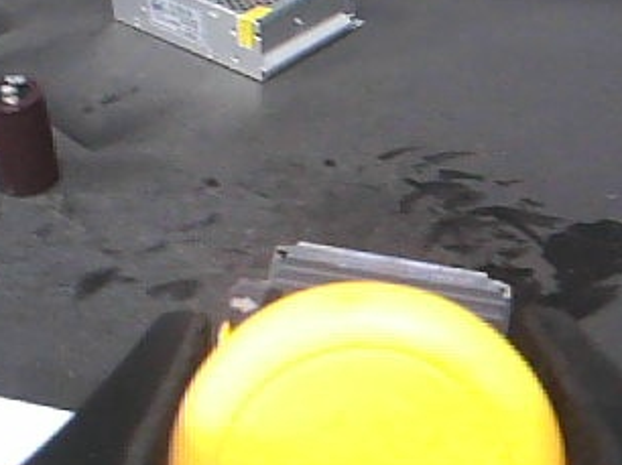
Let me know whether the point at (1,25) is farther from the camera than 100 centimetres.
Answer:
No.
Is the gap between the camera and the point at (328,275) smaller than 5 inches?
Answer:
No.
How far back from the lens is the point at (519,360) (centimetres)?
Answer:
About 9.8 centimetres from the camera.
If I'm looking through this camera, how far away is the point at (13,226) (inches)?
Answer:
I'd say 18.7 inches.
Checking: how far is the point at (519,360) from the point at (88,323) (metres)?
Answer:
The distance is about 0.346 metres.
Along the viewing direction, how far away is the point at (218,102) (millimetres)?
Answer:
About 558 millimetres from the camera.
